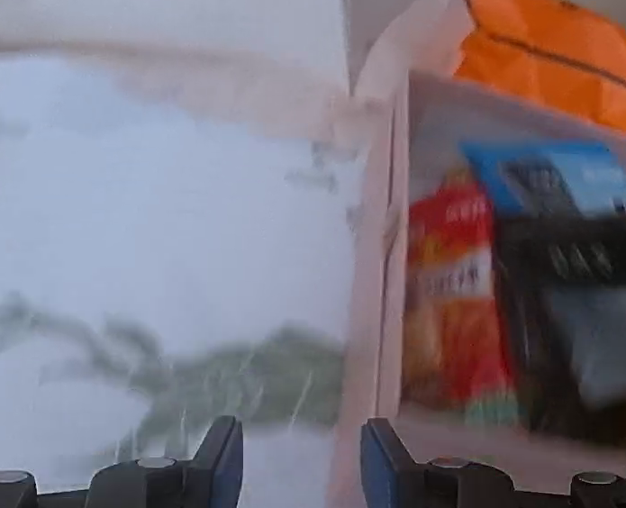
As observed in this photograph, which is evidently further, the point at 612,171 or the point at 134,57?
the point at 134,57

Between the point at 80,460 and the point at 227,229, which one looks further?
the point at 227,229

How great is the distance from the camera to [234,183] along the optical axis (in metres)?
0.34

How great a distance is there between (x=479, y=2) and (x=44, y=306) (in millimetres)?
308

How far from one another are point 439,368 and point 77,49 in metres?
0.27

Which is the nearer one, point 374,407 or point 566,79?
point 374,407

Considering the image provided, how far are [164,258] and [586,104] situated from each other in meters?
0.29

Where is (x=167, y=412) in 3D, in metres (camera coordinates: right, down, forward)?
(-0.054, 0.059, 0.243)

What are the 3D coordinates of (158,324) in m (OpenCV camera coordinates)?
(-0.063, 0.029, 0.269)

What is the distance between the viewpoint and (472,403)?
0.719ft

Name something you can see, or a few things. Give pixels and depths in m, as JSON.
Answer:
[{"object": "red bag", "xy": [452, 299], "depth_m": 0.250}, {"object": "blue packet", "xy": [556, 177], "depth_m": 0.290}]

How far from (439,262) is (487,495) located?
0.18 metres

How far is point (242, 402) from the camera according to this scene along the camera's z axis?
25.3cm

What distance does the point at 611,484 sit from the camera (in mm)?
90

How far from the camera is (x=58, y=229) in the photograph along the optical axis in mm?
291

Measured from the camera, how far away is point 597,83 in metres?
0.40

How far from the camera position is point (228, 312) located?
0.920ft

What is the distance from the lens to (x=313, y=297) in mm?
296
